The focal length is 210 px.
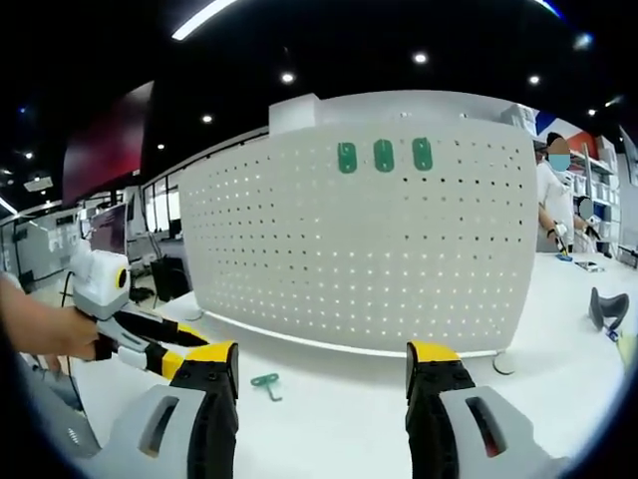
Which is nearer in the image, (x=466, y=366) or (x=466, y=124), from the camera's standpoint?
(x=466, y=124)

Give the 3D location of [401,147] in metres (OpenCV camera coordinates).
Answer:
(0.104, -0.132, 0.243)

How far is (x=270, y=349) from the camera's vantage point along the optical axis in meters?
0.353

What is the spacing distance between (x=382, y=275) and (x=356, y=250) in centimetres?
5.2

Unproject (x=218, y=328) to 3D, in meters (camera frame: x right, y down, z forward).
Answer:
(-0.237, 0.187, 0.416)

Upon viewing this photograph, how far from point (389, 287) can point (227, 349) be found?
0.247m

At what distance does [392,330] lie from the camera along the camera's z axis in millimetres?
304

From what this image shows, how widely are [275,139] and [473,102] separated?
315.1cm

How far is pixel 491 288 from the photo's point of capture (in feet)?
0.762

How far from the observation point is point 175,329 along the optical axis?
0.673ft

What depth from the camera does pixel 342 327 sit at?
33.5cm

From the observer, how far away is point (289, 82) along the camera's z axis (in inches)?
95.35

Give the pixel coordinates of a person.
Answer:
[553,200]

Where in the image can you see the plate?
(265, 383)

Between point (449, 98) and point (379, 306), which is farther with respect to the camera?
point (449, 98)

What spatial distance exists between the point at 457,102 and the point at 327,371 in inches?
126.65

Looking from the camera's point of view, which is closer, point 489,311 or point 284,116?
point 489,311

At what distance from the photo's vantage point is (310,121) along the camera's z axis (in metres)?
2.379

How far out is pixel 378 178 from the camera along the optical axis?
264mm
